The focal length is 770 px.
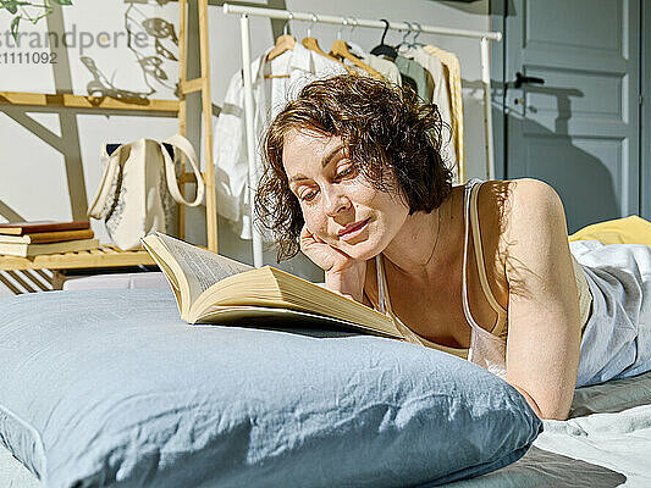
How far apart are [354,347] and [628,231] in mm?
1419

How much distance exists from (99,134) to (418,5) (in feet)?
4.76

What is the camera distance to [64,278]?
7.58 ft

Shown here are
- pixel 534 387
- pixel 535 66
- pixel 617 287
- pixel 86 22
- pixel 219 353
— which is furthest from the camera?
pixel 535 66

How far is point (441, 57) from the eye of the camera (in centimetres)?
294

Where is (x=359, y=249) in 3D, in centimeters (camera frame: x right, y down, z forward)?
(4, 1, 93)

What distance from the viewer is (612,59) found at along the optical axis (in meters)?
3.63

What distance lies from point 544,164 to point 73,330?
306 cm

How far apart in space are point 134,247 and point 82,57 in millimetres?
755

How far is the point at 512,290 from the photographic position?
0.97 meters

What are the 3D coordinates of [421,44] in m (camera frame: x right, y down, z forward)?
(0.40, -0.84, 3.21)

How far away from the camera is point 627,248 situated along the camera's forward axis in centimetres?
147

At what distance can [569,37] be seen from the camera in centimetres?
351

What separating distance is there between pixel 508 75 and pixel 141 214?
1802 millimetres

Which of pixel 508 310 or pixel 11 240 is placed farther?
pixel 11 240

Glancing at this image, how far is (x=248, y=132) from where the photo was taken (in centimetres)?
255

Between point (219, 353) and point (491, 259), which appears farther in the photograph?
point (491, 259)

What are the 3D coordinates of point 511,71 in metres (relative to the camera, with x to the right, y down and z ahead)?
(0.82, -0.76, 3.36)

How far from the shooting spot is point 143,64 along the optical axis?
2.77 meters

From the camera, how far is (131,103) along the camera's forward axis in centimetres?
269

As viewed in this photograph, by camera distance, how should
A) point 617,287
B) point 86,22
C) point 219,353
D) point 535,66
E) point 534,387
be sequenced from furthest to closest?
point 535,66, point 86,22, point 617,287, point 534,387, point 219,353

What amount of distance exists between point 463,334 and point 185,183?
180 centimetres

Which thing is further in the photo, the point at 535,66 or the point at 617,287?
the point at 535,66
